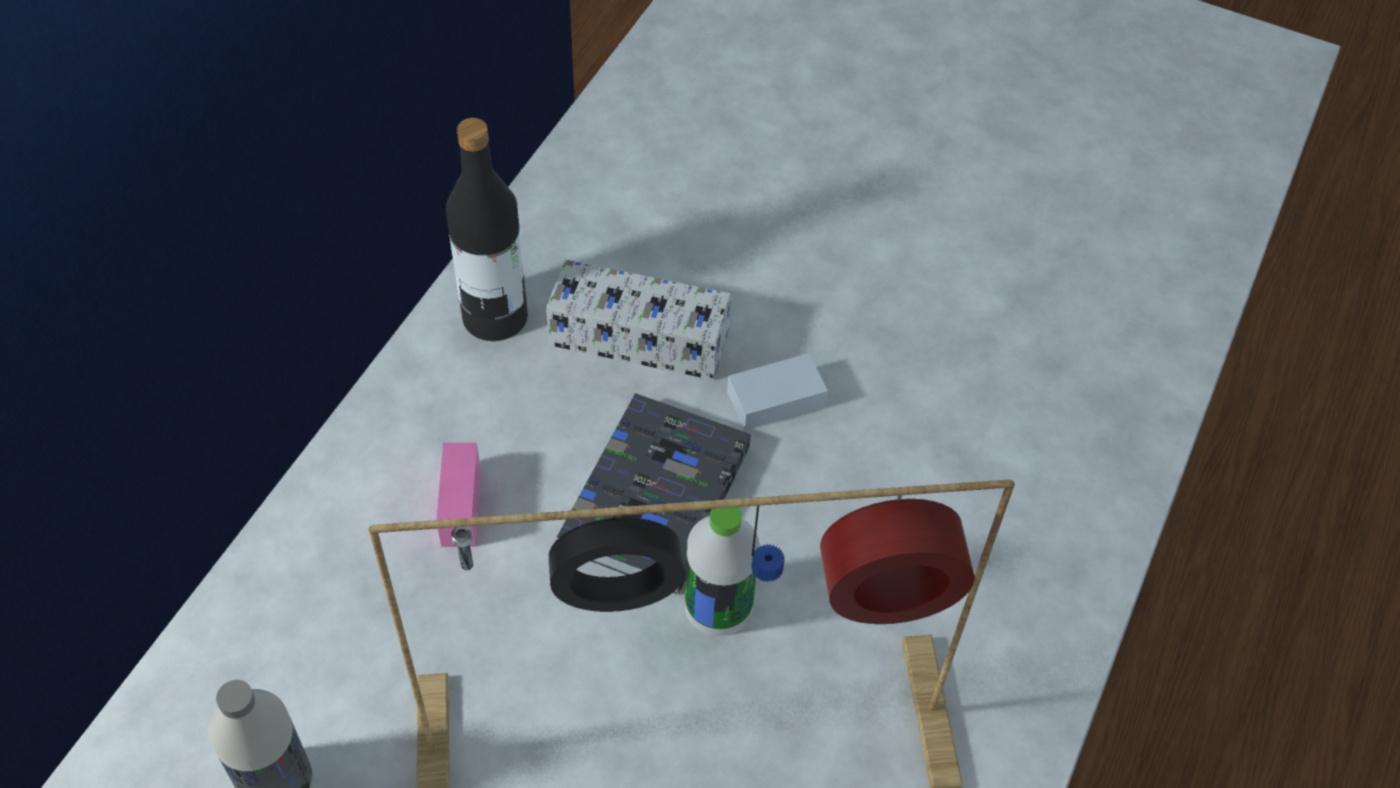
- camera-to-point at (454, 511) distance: 5.3 ft.
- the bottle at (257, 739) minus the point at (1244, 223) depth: -1.9 ft.
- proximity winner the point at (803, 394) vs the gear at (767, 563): The gear at (767, 563).
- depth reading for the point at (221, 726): 4.4 ft.
